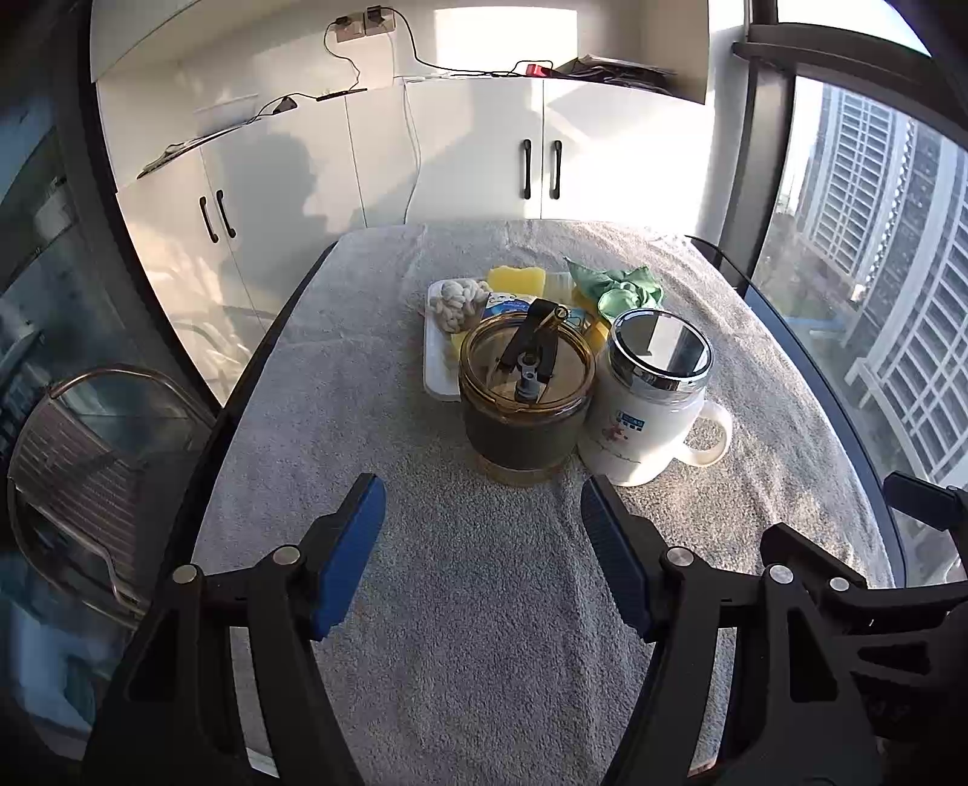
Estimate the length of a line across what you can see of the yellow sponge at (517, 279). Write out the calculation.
Actual size ≈ 6.6 cm
Endpoints: (487, 276), (544, 282)
Size in pixels = sqrt((544 - 487)^2 + (282 - 276)^2) = 57 px
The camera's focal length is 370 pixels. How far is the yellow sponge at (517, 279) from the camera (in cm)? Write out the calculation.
Distance from the camera = focal length * actual size / size in pixels = 370 * 6.6 / 57 = 42.8 cm
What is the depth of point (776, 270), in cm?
70.0
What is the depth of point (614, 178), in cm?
66.3
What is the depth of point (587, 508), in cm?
11.2
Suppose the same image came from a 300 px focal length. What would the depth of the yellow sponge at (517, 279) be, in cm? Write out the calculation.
Distance from the camera = focal length * actual size / size in pixels = 300 * 6.6 / 57 = 34.7 cm
